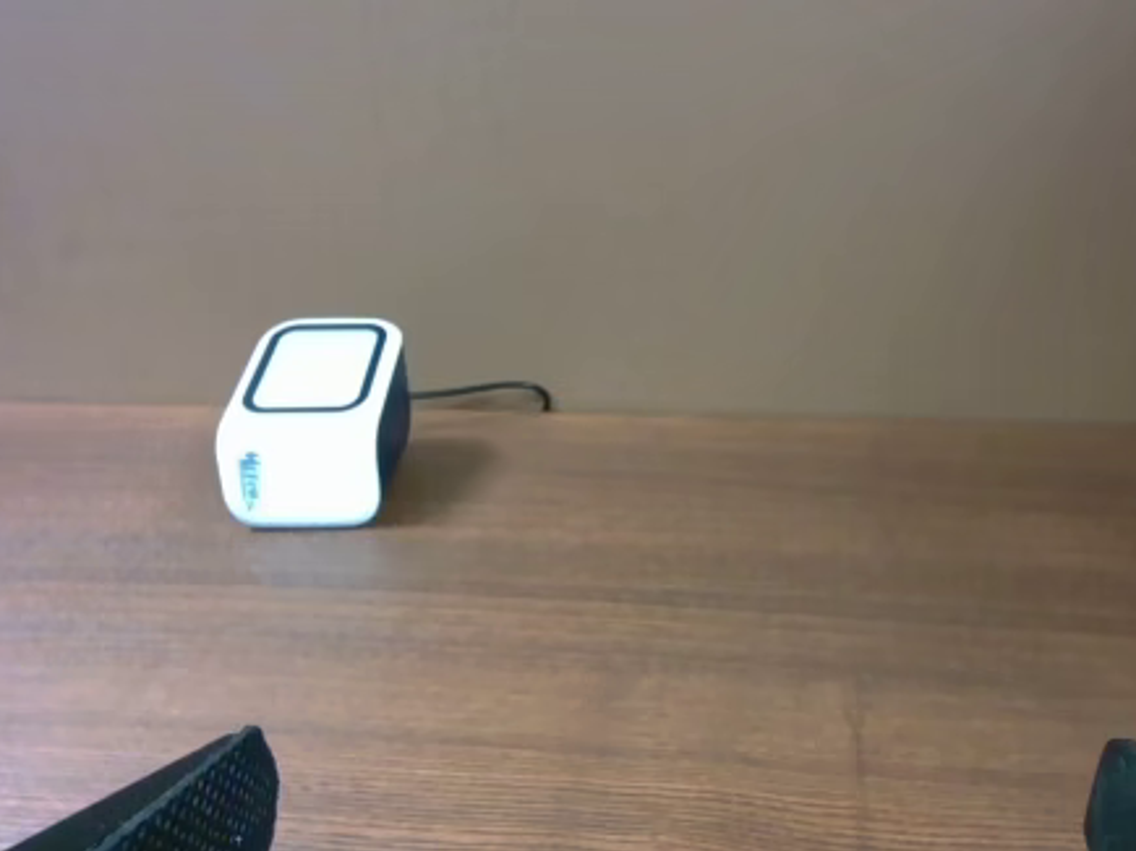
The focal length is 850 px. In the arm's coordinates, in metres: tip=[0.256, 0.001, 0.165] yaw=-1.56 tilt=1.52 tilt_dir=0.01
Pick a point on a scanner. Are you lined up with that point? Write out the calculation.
Scanner: pixel (317, 416)
Spot straight below the gripper: below the image
Error right in the image ≈ -0.204 m
Error up in the image ≈ 0.365 m
Image right, in the arm's axes = (cos(yaw), sin(yaw)) = (cos(-1.56), sin(-1.56)) = (0.011, -1.000)
Image up, in the arm's axes = (-sin(yaw), cos(yaw)) = (1.000, 0.011)
Move = error right * image right + error up * image up = -0.204 * (0.011, -1.000) + 0.365 * (1.000, 0.011) = (0.363, 0.208) m
Target = tip + move = (0.256, 0.001) + (0.363, 0.208) = (0.619, 0.209) m
Length of the move = sqrt(0.363^2 + 0.208^2) = 0.418 m
Lined up (within 0.02 m)? 0.418 >= 0.02, so no
